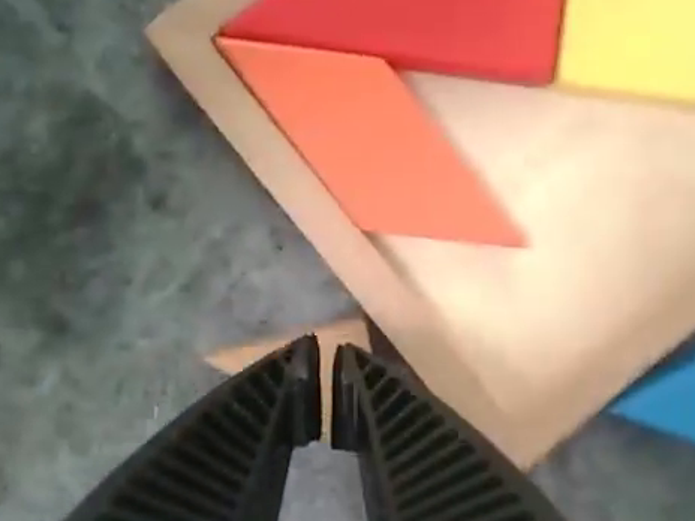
camera range to the spot at pixel (6,207)	14 centimeters
estimated depth of the spot at pixel (120,102)	14 centimeters
the spot at pixel (110,315) camera distance	14 centimeters
the spot at pixel (304,449) z distance from camera	15 centimeters
the spot at pixel (38,225) depth from viewpoint	14 centimeters
